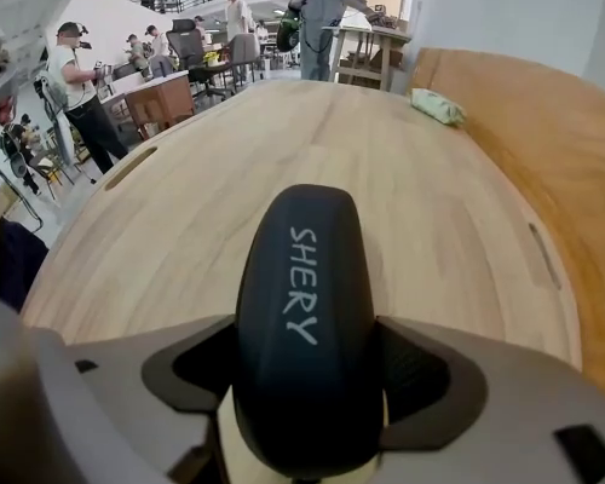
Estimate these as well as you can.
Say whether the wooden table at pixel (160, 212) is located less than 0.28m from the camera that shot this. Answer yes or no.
yes

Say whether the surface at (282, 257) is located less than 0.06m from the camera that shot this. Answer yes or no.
no

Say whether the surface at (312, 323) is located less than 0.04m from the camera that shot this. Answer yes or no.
no

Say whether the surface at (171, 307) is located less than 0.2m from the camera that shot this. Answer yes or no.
yes

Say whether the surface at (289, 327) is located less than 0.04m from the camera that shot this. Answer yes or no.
no

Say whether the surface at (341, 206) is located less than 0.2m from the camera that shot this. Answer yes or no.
yes

